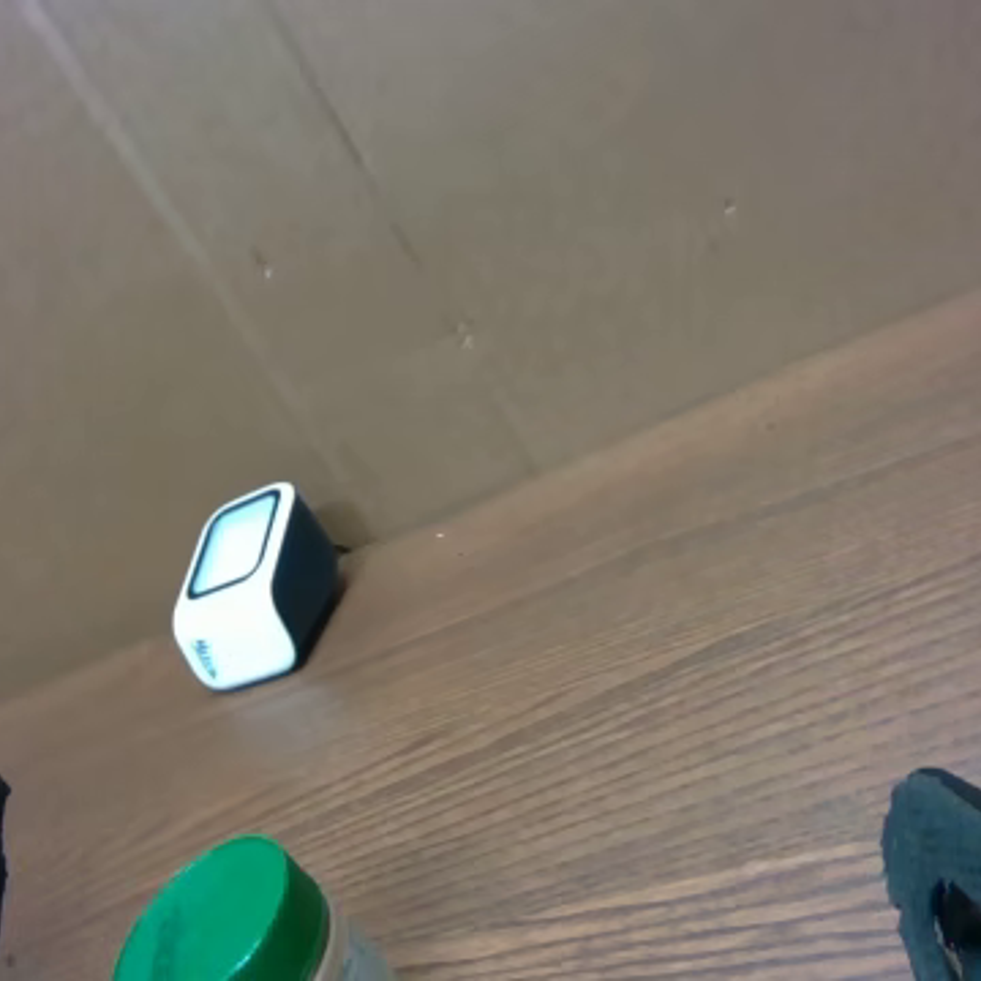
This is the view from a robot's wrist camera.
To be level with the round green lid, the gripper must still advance 11.8 cm.
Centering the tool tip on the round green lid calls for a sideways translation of 7.2 cm to the left.
